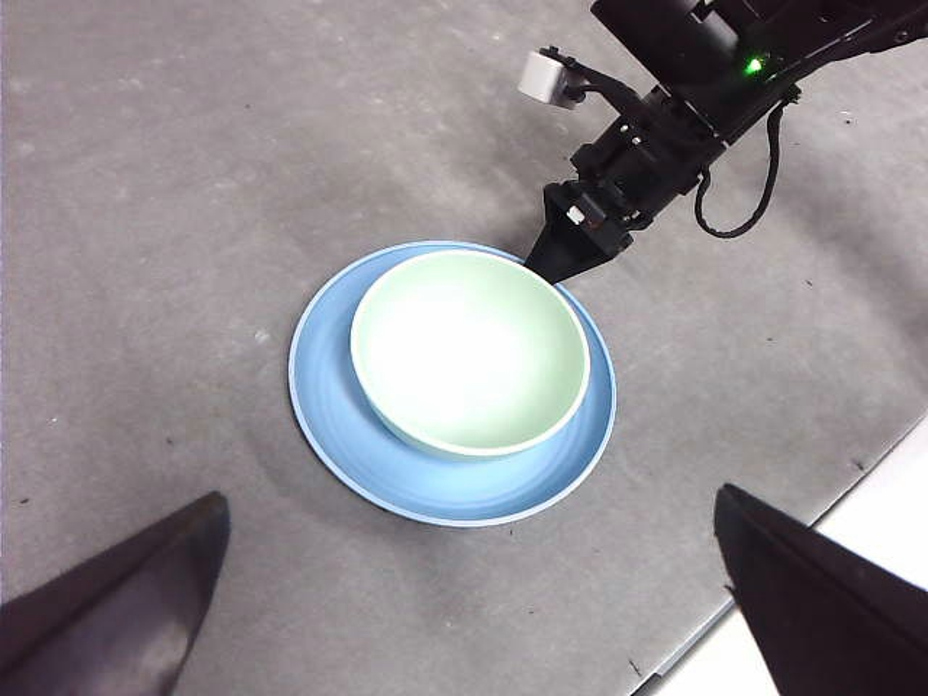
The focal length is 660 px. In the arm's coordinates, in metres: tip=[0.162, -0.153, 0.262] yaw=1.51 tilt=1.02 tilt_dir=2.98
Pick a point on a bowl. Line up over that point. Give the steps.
Bowl: at (471, 348)
Going straight down, the gripper lands: below the image
Gap right in the image ≈ 0.031 m
Gap up in the image ≈ 0.207 m
Image right, in the arm's axes = (cos(yaw), sin(yaw)) = (cos(1.51), sin(1.51)) = (0.061, 0.998)
Image up, in the arm's axes = (-sin(yaw), cos(yaw)) = (-0.998, 0.061)
Move = gap right × image right + gap up × image up = 0.031 × (0.061, 0.998) + 0.207 × (-0.998, 0.061) = (-0.205, 0.044) m
Target = tip + move = (0.162, -0.153) + (-0.205, 0.044) = (-0.043, -0.109) m
Distance to move = √((-0.205)² + 0.044²) = 0.210 m
Lined up to begin with (within 0.02 m)? 0.210 ≥ 0.02, so no
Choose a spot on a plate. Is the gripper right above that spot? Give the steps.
Plate: at (326, 390)
Going straight down, the gripper lands: below the image
Gap right in the image ≈ -0.055 m
Gap up in the image ≈ 0.166 m
Image right, in the arm's axes = (cos(yaw), sin(yaw)) = (cos(1.51), sin(1.51)) = (0.061, 0.998)
Image up, in the arm's axes = (-sin(yaw), cos(yaw)) = (-0.998, 0.061)
Move = gap right × image right + gap up × image up = -0.055 × (0.061, 0.998) + 0.166 × (-0.998, 0.061) = (-0.169, -0.045) m
Target = tip + move = (0.162, -0.153) + (-0.169, -0.045) = (-0.007, -0.198) m
Distance to move = √((-0.169)² + (-0.045)²) = 0.175 m
Lined up (within 0.02 m)? 0.175 ≥ 0.02, so no
